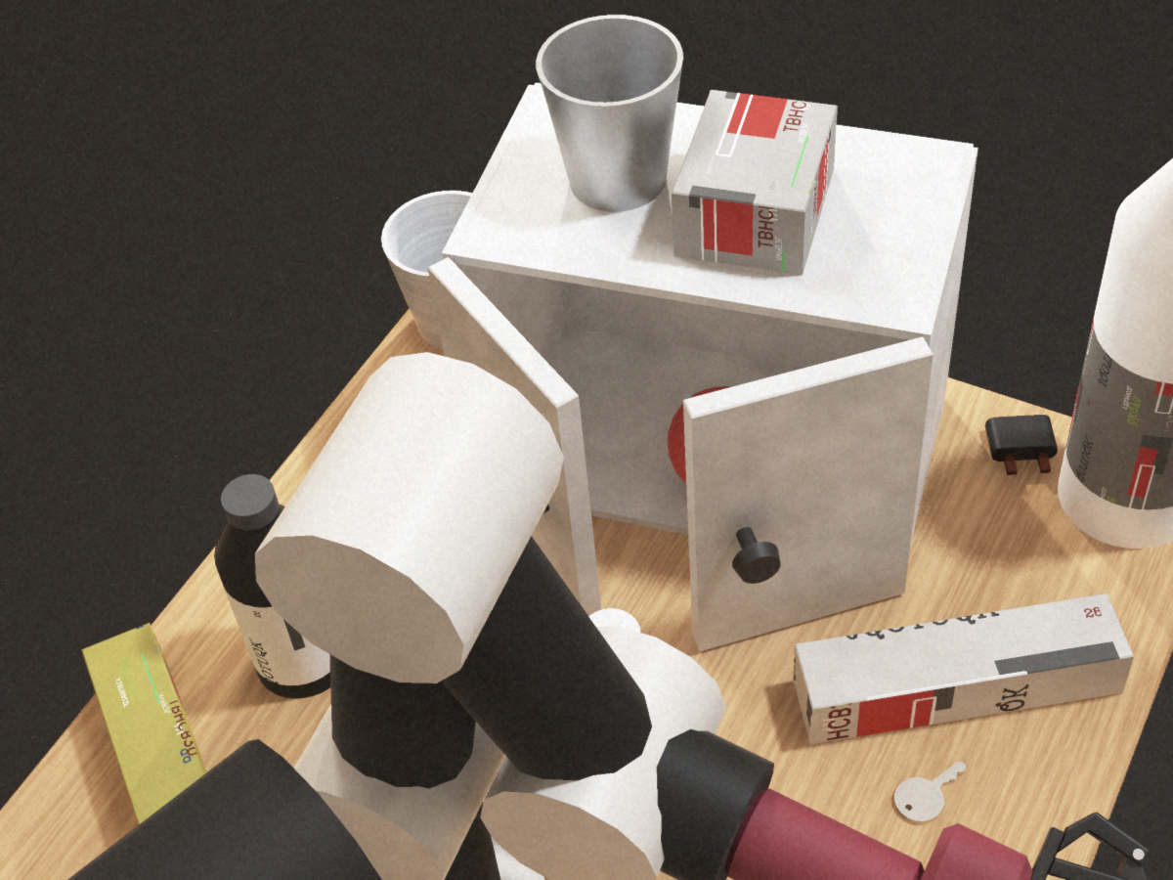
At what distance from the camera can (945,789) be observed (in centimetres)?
100.3

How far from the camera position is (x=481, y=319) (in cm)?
96.5

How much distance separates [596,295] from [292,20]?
2012 mm

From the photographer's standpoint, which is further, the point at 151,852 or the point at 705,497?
the point at 705,497

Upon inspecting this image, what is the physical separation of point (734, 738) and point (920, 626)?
0.423 ft

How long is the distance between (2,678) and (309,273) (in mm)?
777

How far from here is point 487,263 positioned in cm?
99.8

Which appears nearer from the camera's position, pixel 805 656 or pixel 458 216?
pixel 805 656

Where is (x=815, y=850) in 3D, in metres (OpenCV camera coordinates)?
(0.099, 0.177, 0.751)

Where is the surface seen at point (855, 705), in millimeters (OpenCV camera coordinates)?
(155, 153, 1002)

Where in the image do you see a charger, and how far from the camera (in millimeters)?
(1021, 440), 1150 millimeters

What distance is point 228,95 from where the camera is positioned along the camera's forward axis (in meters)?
2.931

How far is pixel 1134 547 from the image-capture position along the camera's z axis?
1104 millimetres

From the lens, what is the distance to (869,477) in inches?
38.99

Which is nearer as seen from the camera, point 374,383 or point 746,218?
point 374,383

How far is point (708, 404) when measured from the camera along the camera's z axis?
0.912m

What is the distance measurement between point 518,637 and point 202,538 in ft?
5.599

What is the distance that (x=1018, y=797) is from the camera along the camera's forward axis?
997 mm
